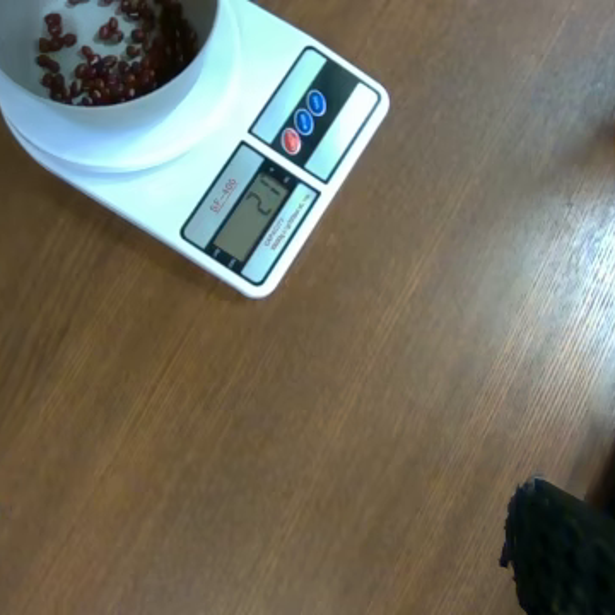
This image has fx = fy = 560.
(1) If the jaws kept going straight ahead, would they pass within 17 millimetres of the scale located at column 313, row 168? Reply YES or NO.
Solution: NO
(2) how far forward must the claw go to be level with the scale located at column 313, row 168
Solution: around 26.0 centimetres
